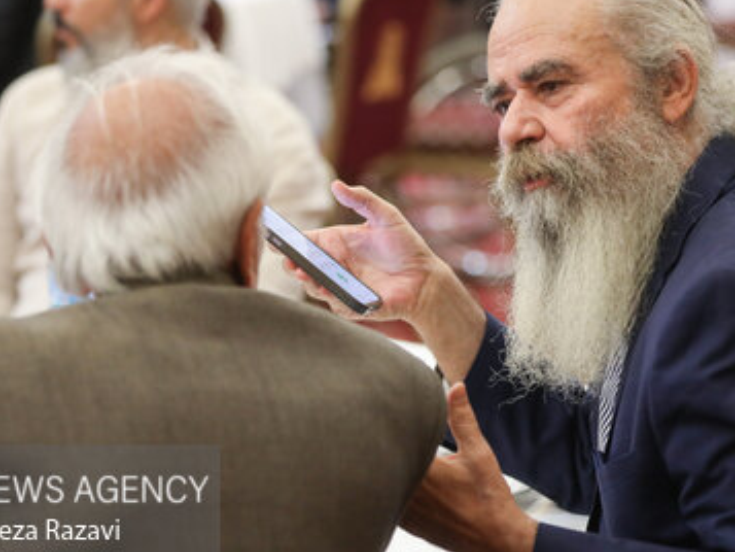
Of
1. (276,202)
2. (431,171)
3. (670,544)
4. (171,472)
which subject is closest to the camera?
(171,472)

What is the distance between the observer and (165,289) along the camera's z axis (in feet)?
10.3

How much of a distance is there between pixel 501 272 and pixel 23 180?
4846mm

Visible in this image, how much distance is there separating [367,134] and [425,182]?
128 inches

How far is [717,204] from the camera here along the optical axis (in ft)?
12.8

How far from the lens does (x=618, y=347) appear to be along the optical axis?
4.01 meters

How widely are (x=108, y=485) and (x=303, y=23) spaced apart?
27.0ft

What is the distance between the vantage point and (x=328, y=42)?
13072mm

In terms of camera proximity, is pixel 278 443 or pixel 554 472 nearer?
pixel 278 443

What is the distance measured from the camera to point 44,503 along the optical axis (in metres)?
2.91

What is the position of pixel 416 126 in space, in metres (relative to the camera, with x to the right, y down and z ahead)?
(0.16, -0.47, 11.04)

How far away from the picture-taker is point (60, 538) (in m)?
2.97

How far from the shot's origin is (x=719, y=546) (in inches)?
139

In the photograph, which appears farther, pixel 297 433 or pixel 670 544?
pixel 670 544

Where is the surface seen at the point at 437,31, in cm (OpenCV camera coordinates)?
(26, -91, 1298)

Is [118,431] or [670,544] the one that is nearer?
[118,431]

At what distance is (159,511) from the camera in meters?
2.99

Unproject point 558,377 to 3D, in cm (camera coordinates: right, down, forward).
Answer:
(23, 12, 417)

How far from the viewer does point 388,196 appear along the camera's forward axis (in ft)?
37.6

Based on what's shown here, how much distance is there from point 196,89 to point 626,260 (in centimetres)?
81

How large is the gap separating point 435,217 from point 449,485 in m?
8.92

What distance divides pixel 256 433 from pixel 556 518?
4.29 ft

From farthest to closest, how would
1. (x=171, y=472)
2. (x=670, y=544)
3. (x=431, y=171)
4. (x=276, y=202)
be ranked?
(x=431, y=171)
(x=276, y=202)
(x=670, y=544)
(x=171, y=472)
